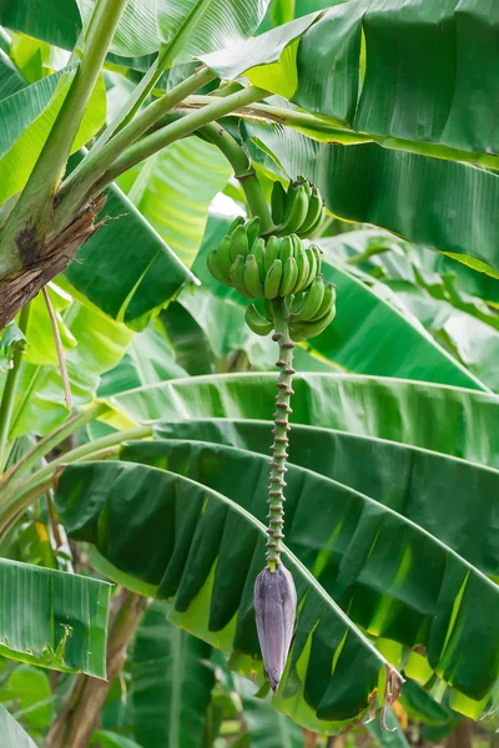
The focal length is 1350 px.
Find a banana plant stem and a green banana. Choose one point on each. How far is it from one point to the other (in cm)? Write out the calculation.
Banana plant stem: pixel (280, 435), depth ≈ 279.9 cm
Green banana: pixel (296, 208), depth ≈ 318.7 cm
Offset across the image ≈ 52.0 cm
Depth offset = 318.7 - 279.9 = 38.8 cm
Distance = √(offset across the image² + depth offset²) = √(52.0² + 38.8²) = 64.9 cm
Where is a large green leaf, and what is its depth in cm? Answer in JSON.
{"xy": [218, 580], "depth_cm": 396.9}
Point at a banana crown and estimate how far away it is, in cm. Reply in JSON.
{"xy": [263, 262], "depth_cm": 306.4}
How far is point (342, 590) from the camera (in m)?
4.02
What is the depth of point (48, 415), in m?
5.04
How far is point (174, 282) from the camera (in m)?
4.21
